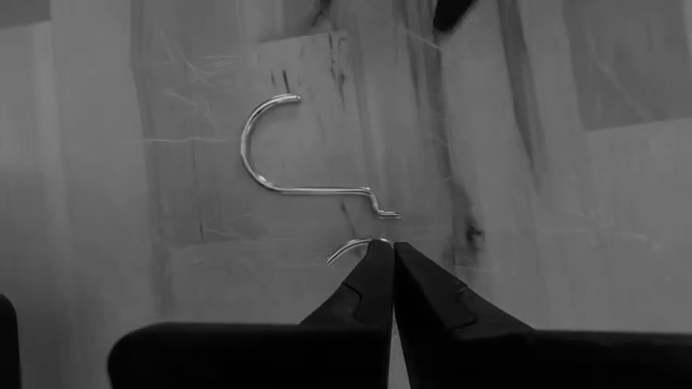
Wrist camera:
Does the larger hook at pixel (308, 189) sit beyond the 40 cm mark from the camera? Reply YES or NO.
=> NO
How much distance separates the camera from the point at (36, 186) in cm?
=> 15.5
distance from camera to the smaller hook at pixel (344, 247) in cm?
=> 14.4
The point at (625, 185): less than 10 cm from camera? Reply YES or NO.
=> NO
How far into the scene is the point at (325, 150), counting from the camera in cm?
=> 14.7
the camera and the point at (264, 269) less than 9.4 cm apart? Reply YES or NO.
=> NO
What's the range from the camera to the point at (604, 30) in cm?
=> 14.2
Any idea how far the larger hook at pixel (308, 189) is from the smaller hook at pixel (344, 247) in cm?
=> 2.8
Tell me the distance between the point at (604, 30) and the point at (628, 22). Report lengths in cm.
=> 1.0
